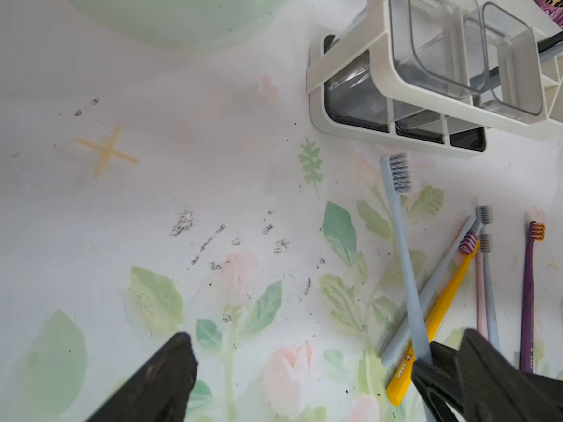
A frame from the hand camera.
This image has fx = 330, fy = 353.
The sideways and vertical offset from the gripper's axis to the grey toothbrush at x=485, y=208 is 179 millimeters right and 118 millimeters down.
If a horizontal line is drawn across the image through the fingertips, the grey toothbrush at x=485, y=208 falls above it.
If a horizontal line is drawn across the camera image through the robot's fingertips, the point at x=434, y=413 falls below it.
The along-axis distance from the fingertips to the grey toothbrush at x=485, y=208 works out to 249 millimeters.
